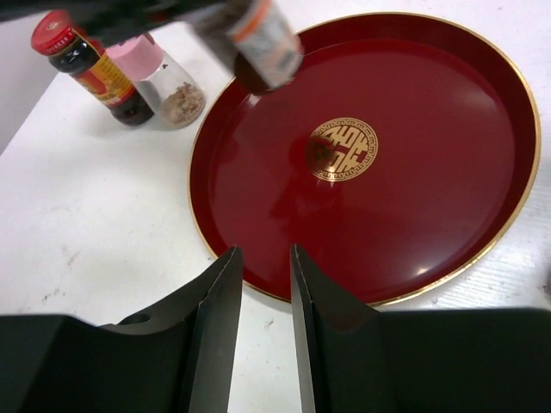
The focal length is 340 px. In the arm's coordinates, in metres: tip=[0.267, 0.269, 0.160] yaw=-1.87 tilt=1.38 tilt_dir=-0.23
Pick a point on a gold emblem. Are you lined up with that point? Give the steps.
Gold emblem: at (341, 148)
Spot straight below the gripper: (334, 312)
Error right in the picture ≈ 0.023 m
Error up in the picture ≈ 0.147 m
Picture right, in the arm's axes = (cos(yaw), sin(yaw)) = (cos(-1.87), sin(-1.87)) = (-0.295, -0.956)
Picture up, in the arm's axes = (-sin(yaw), cos(yaw)) = (0.956, -0.295)
Move = error right × picture right + error up × picture up = 0.023 × (-0.295, -0.956) + 0.147 × (0.956, -0.295) = (0.134, -0.065) m
Target = tip + move = (0.267, 0.269) + (0.134, -0.065) = (0.401, 0.204) m
Length of the move = √(0.134² + (-0.065)²) = 0.149 m
Lined up (within 0.02 m)? 0.149 ≥ 0.02, so no
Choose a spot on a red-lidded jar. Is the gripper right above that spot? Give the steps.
Red-lidded jar: at (79, 56)
Spot straight below the gripper: (334, 312)
Error right in the picture ≈ -0.218 m
Error up in the picture ≈ 0.256 m
Picture right, in the arm's axes = (cos(yaw), sin(yaw)) = (cos(-1.87), sin(-1.87)) = (-0.295, -0.956)
Picture up, in the arm's axes = (-sin(yaw), cos(yaw)) = (0.956, -0.295)
Move = error right × picture right + error up × picture up = -0.218 × (-0.295, -0.956) + 0.256 × (0.956, -0.295) = (0.309, 0.133) m
Target = tip + move = (0.267, 0.269) + (0.309, 0.133) = (0.576, 0.402) m
Length of the move = √(0.309² + 0.133²) = 0.336 m
Lined up (within 0.02 m)? 0.336 ≥ 0.02, so no
